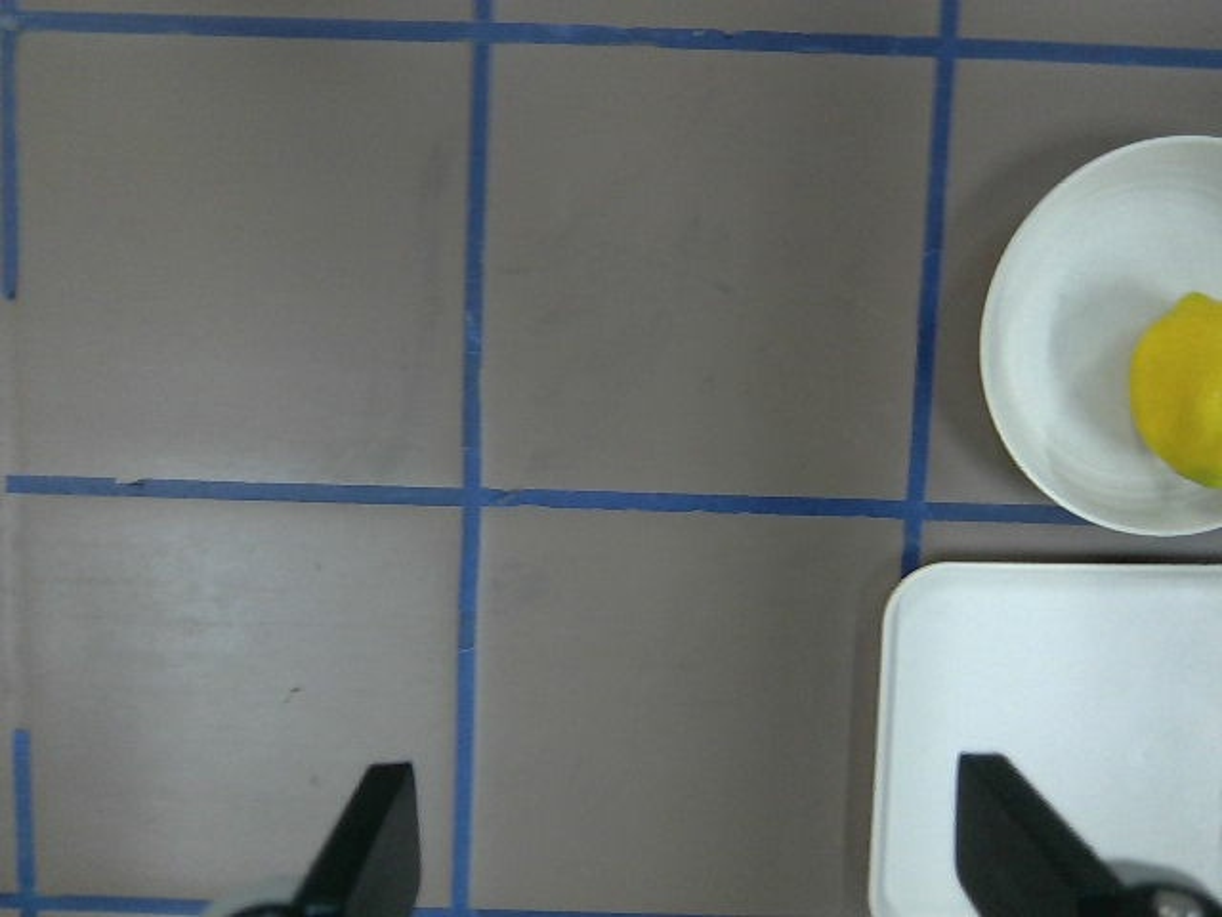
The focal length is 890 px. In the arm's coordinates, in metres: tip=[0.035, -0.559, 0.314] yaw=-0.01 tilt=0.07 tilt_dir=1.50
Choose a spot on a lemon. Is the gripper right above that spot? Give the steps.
Lemon: at (1177, 358)
Spot straight below the gripper: (637, 539)
Gap right in the image ≈ 0.259 m
Gap up in the image ≈ 0.088 m
Image right, in the arm's axes = (cos(yaw), sin(yaw)) = (cos(-0.01), sin(-0.01)) = (1.000, -0.010)
Image up, in the arm's axes = (-sin(yaw), cos(yaw)) = (0.010, 1.000)
Move = gap right × image right + gap up × image up = 0.259 × (1.000, -0.010) + 0.088 × (0.010, 1.000) = (0.260, 0.085) m
New position = tip + move = (0.035, -0.559) + (0.260, 0.085) = (0.295, -0.474) m
Distance to move = √(0.260² + 0.085²) = 0.274 m
Lined up (within 0.02 m)? 0.274 ≥ 0.02, so no
